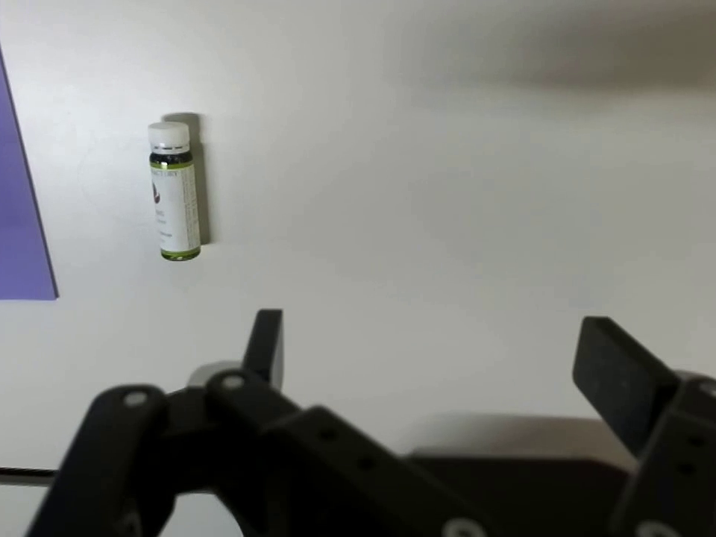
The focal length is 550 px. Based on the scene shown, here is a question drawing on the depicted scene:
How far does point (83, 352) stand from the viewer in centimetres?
37.3

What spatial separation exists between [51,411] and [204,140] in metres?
0.241

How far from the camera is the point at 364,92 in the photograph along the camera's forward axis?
306mm

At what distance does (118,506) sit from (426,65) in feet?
0.904

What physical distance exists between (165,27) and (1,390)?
0.933 feet

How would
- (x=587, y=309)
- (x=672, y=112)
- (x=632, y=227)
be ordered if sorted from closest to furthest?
(x=672, y=112) → (x=632, y=227) → (x=587, y=309)

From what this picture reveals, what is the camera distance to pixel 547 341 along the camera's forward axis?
383 millimetres

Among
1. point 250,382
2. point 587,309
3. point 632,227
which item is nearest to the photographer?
point 250,382

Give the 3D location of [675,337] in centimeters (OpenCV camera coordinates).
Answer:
(21.5, 4.7, 38.4)

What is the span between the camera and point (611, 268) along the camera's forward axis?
36.0 centimetres

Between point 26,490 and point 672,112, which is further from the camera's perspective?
point 26,490

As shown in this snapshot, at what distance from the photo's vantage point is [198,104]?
30.4cm

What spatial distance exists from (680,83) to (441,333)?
20.0cm

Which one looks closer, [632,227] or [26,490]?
[632,227]

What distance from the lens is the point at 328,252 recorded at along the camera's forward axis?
348 mm

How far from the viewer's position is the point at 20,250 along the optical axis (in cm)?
33.6

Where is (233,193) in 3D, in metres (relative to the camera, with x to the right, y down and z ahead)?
(-0.075, -0.045, 0.327)

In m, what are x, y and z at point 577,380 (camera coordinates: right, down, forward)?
(0.064, 0.033, 0.164)

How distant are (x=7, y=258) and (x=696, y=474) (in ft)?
1.232

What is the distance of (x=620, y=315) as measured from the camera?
37.6cm

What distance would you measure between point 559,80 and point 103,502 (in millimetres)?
306

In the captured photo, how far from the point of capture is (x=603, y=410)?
0.486 ft

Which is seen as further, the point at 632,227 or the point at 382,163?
the point at 632,227
